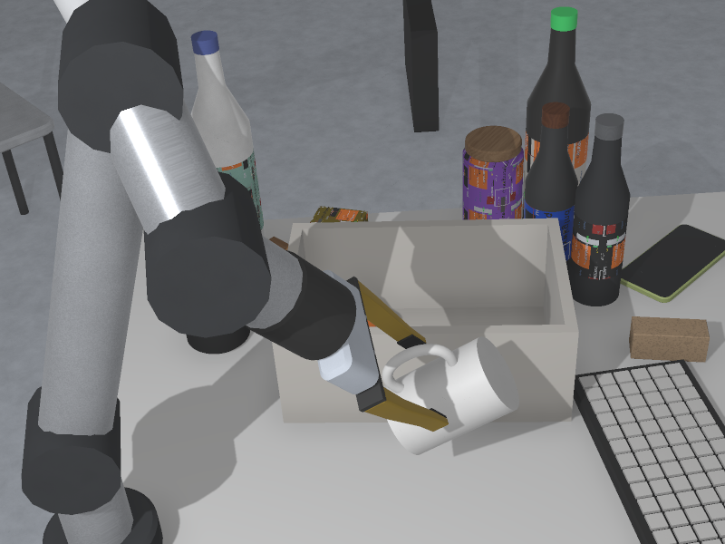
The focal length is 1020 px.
By what amount is the box located at x=669, y=339 deeper than the mug located at x=452, y=390? [meters] Leave out the unit.
0.20
Compute the depth of point x=594, y=9 in camera coordinates. [meters] Leave out the unit.
4.29
need distance point x=481, y=19 to the mug located at x=452, y=390
[meters] Leave out the unit.
3.59
